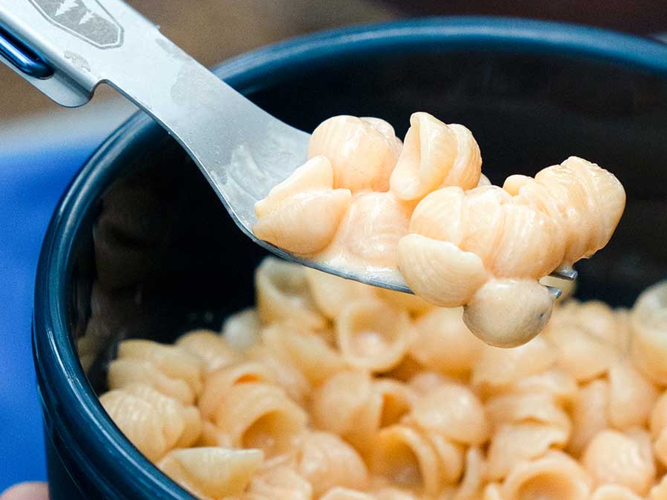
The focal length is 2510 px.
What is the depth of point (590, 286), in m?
0.485
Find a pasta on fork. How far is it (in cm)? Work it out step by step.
Position in the image: (441, 219)
Edge pixels: (278, 184), (598, 249)
Apparent span = √((598 - 278)² + (249 - 184)²) = 327 px
Actual span ≈ 5.3 cm
Distance = focal length · actual span / apparent span = 2510 · 5.3 / 327 = 40.7 cm
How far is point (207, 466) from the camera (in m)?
0.410
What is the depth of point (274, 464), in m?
0.433
